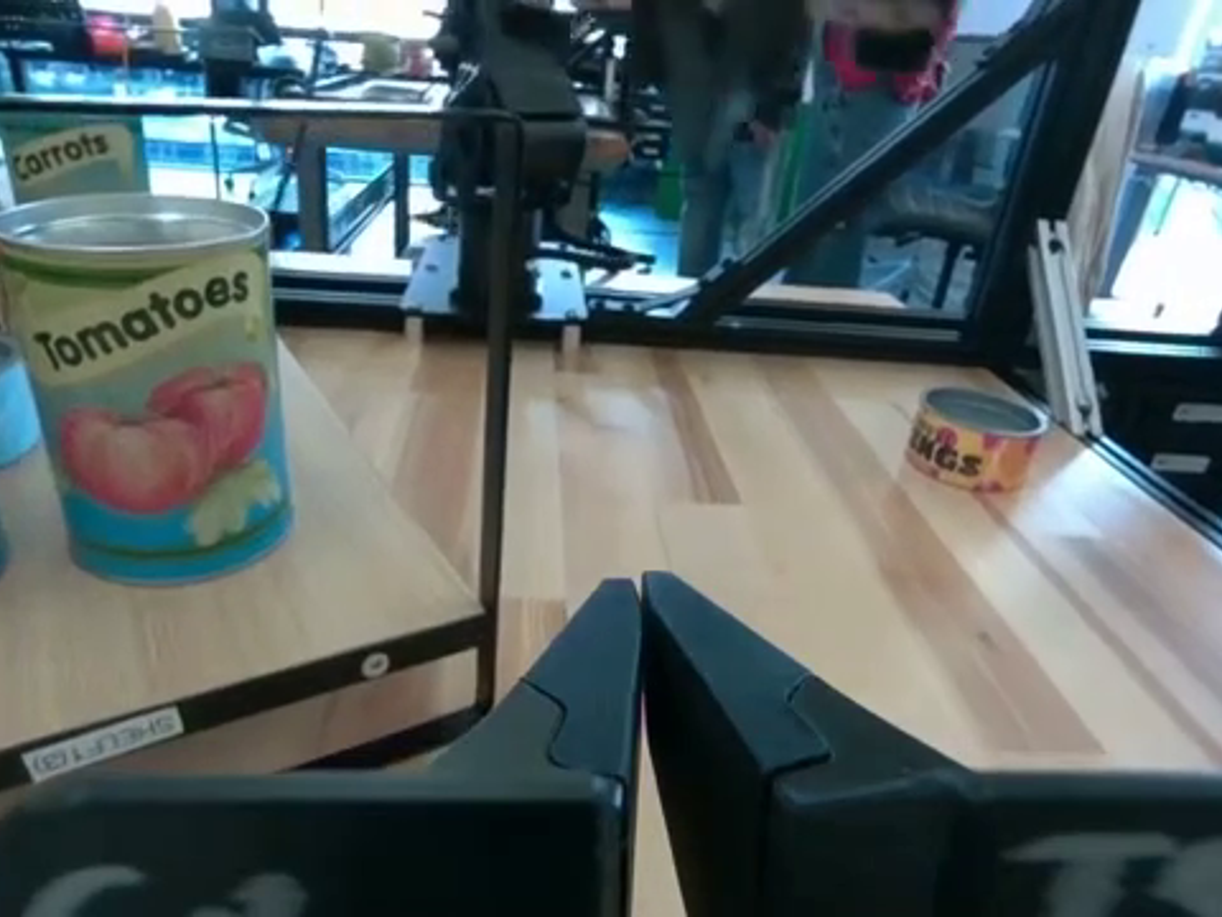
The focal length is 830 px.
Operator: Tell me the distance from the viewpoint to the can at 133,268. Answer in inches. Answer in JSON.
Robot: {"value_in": 7.8}
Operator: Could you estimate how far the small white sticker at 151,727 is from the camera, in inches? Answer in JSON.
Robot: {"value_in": 7.9}
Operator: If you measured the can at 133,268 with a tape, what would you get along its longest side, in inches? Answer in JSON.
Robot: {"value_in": 4.4}
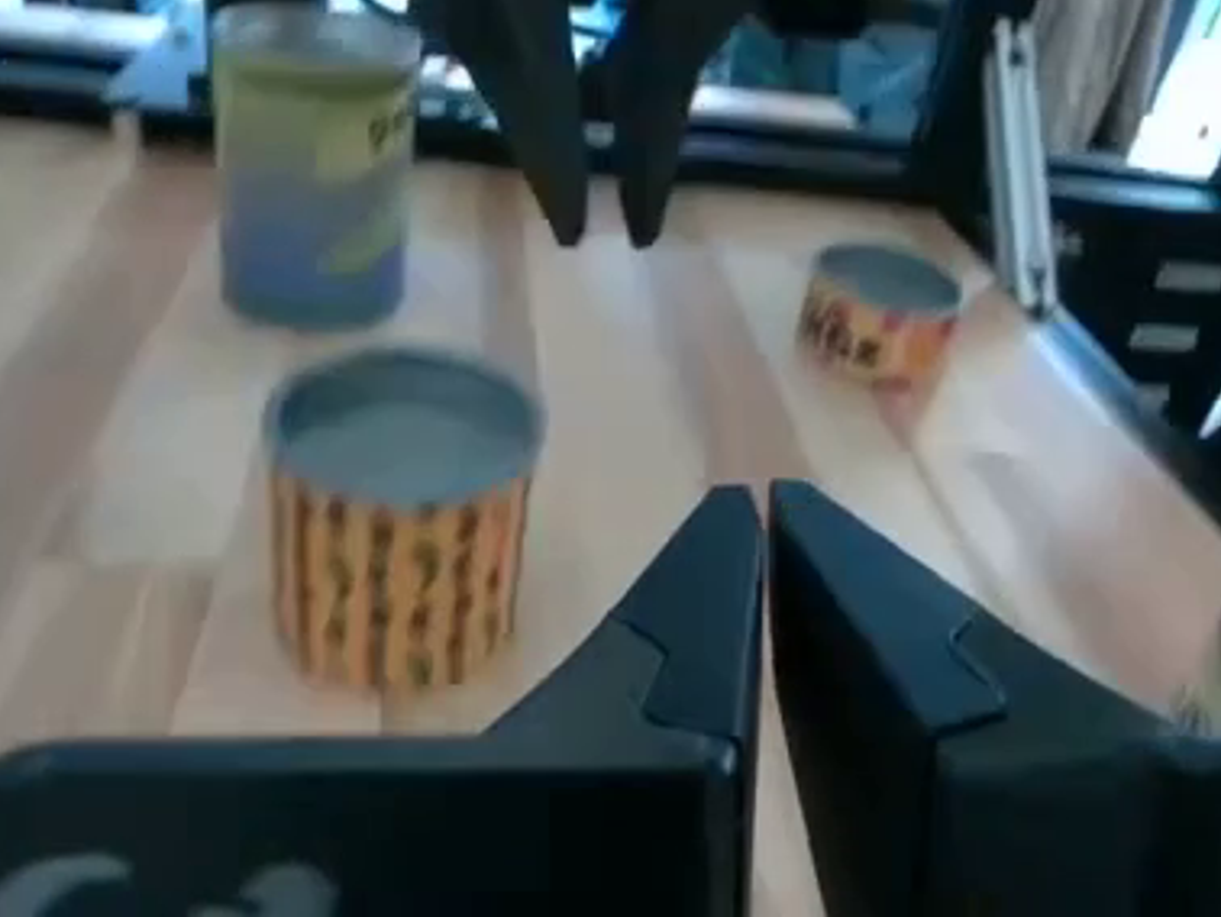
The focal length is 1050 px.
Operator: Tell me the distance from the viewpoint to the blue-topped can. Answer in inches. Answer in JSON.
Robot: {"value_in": 12.8}
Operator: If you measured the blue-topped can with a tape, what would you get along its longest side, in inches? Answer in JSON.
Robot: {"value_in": 4.2}
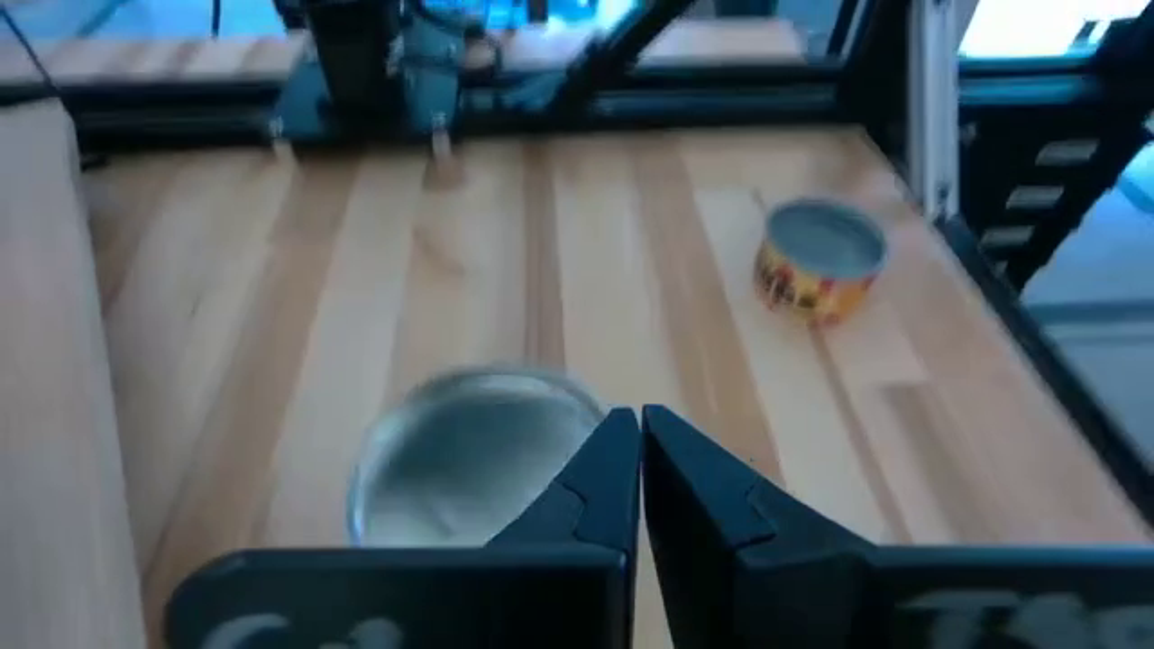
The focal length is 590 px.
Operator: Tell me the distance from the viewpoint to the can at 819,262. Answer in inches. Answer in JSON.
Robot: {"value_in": 11.3}
